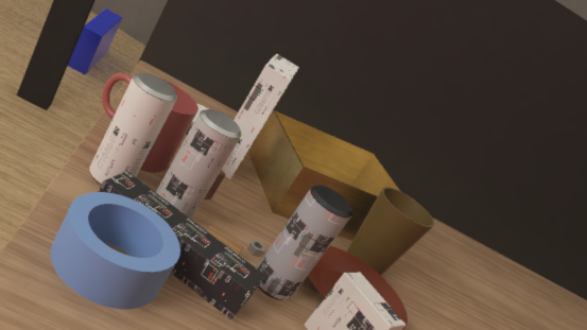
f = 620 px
pixel (392,169) camera distance (centimetres) ... 136
farther of pixel (72,102) and pixel (167,84) ... pixel (72,102)
Distance (the bin @ (321,157), pixel (72,102)) (centimetres) ... 205
